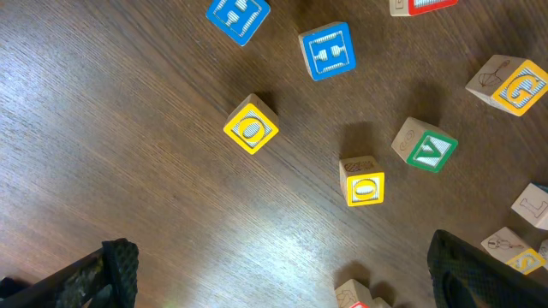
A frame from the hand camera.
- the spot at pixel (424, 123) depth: 219 mm
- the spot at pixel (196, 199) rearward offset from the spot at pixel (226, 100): 43 mm
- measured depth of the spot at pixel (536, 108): 232 mm
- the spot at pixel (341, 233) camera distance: 289 mm
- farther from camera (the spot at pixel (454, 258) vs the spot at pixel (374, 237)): The spot at pixel (374, 237)
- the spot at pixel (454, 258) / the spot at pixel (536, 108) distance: 240 mm
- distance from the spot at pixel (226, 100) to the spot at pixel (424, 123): 159 mm
